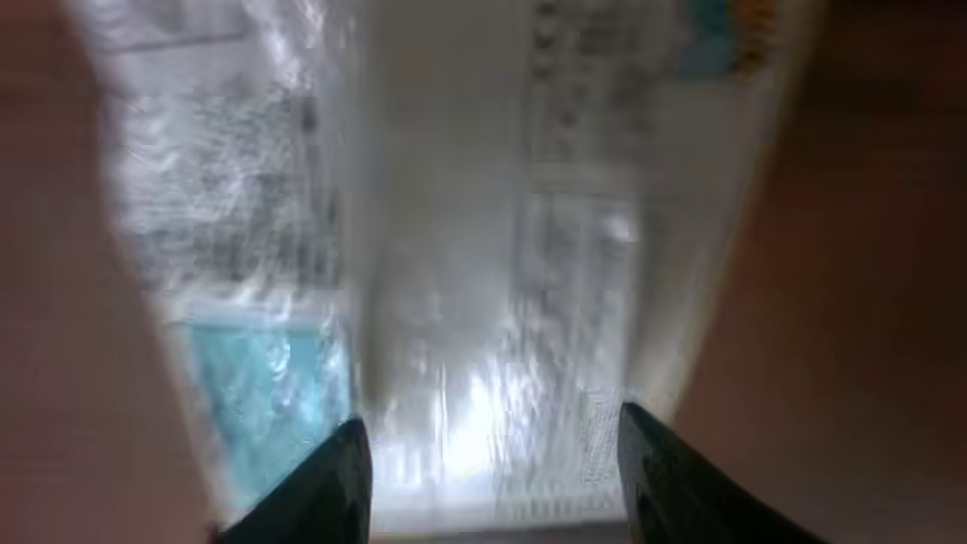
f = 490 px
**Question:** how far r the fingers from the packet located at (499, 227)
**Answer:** Around 5.4 centimeters, I'd say.

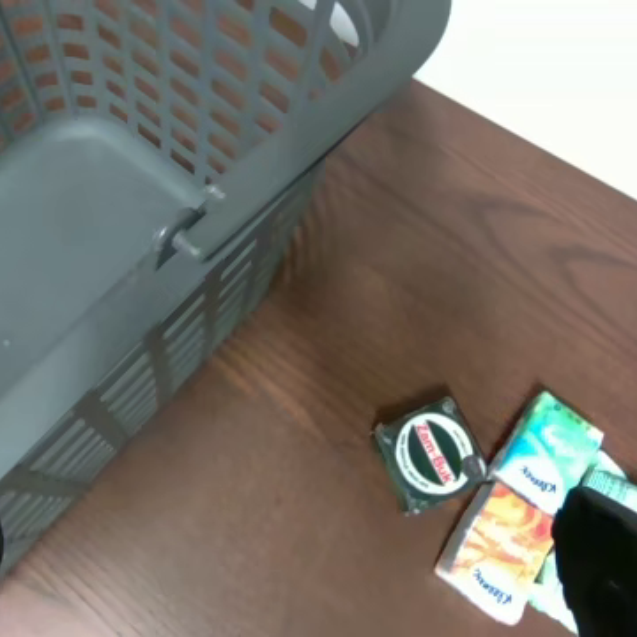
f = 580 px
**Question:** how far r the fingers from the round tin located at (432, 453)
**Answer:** Around 32.9 centimeters, I'd say.

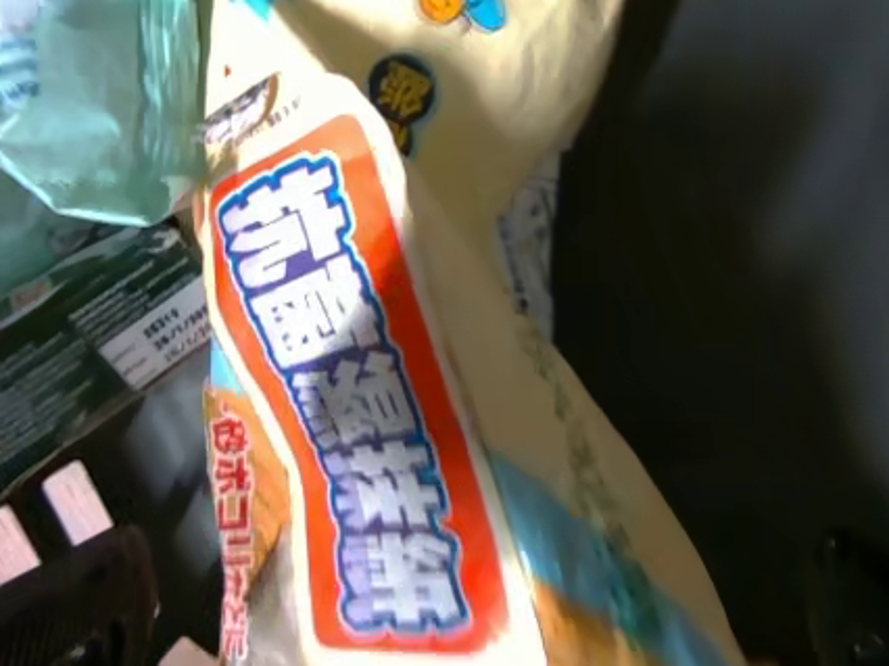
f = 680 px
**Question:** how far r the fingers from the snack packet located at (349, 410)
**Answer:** Around 3.2 centimeters, I'd say.

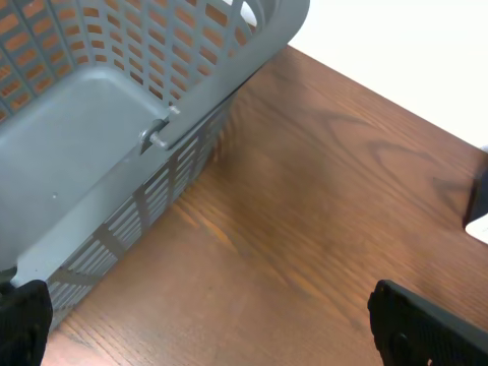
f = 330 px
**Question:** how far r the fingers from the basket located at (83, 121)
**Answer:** Around 40.5 centimeters, I'd say.

